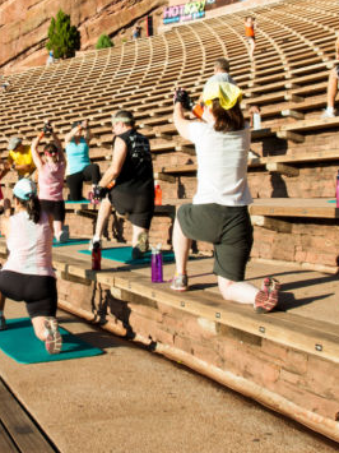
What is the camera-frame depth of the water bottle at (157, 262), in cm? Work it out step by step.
Opposite edges: (157, 246), (156, 283)
True span parallel to the image plane ≈ 30.0 cm
Span in the image = sqrt((157 - 156)^2 + (283 - 246)^2) = 37 px
Focal length ≈ 620 px
Distance from the camera = focal length * true span / span in the image = 620 * 30.0 / 37 = 502.7 cm
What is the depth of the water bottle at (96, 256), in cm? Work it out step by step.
Opposite edges: (96, 241), (96, 271)
True span parallel to the image plane ≈ 27.6 cm
Span in the image = 271 - 241 = 30 px
Distance from the camera = focal length * true span / span in the image = 620 * 27.6 / 30 = 570.4 cm
